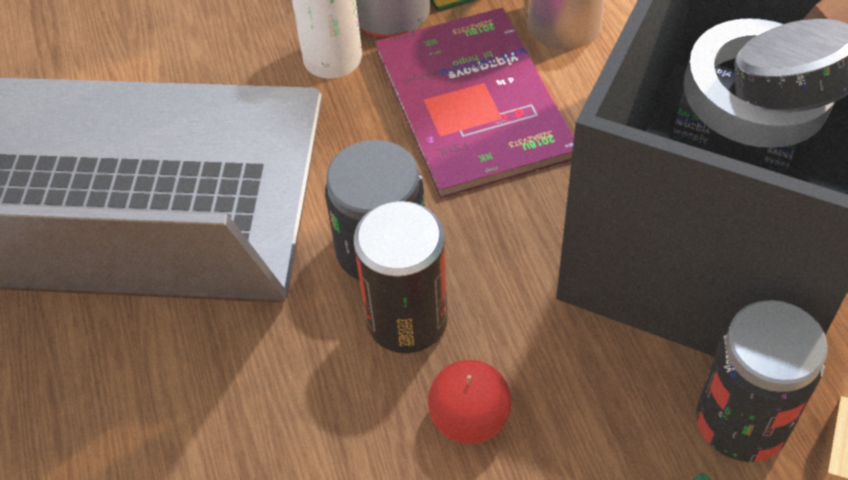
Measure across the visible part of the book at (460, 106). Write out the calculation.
True size ~ 13.4 cm
Edge pixels: (410, 128), (537, 73)
Size in pixels = sqrt((537 - 410)**2 + (128 - 73)**2) = 138 px
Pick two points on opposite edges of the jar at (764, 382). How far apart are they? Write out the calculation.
True size ~ 6.7 cm
Edge pixels: (714, 357), (806, 403)
Size in pixels = sqrt((806 - 714)**2 + (403 - 357)**2) = 103 px
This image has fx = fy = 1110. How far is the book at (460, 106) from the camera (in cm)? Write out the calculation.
Distance = focal length * true size / size in pixels = 1110 * 13.4 / 138 = 107.8 cm
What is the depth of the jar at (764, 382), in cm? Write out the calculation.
Distance = focal length * true size / size in pixels = 1110 * 6.7 / 103 = 72.2 cm
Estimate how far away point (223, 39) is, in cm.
109.7
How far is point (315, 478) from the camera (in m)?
0.827
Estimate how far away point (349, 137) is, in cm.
101.8
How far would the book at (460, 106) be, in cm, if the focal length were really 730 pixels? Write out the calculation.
Distance = focal length * true size / size in pixels = 730 * 13.4 / 138 = 70.9 cm
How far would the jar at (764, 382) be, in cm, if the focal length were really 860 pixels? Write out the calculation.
Distance = focal length * true size / size in pixels = 860 * 6.7 / 103 = 55.9 cm
